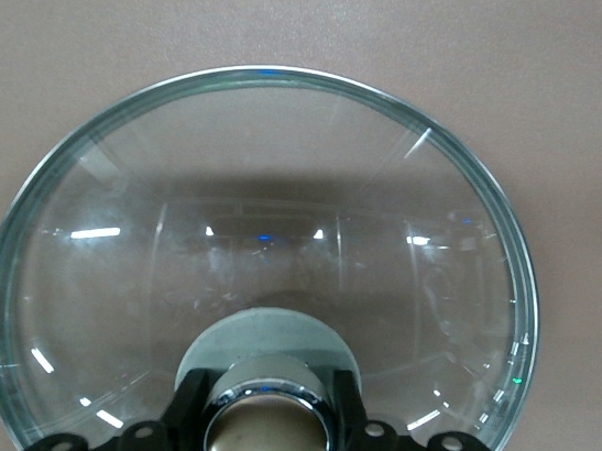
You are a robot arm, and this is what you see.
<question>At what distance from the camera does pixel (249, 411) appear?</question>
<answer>5.3 in.</answer>
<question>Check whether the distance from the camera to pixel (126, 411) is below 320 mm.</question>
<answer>Yes.</answer>
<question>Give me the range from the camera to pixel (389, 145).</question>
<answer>7.7 in.</answer>
